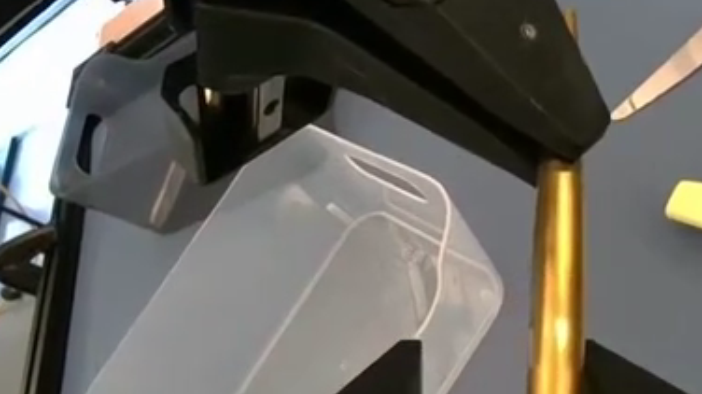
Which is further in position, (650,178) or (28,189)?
(28,189)

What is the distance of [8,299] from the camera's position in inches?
96.18

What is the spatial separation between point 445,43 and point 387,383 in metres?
0.058

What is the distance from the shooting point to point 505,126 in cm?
11.1

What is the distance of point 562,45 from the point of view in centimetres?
10.7

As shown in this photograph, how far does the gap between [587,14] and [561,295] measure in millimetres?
311

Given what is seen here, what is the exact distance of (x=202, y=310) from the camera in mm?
341

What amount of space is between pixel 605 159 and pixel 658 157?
2.6cm

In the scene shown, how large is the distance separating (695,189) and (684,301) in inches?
1.94

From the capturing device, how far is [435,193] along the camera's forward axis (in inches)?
10.11

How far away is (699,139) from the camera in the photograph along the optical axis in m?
0.276

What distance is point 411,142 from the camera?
0.389 meters

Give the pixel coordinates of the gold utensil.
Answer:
(553, 365)

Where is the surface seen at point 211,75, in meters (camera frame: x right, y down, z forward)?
(-0.030, -0.027, 0.143)

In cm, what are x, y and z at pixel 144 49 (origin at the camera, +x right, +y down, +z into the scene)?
(-20.5, -14.7, 66.5)

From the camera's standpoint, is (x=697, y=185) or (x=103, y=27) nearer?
(x=697, y=185)

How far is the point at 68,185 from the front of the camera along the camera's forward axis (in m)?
0.449
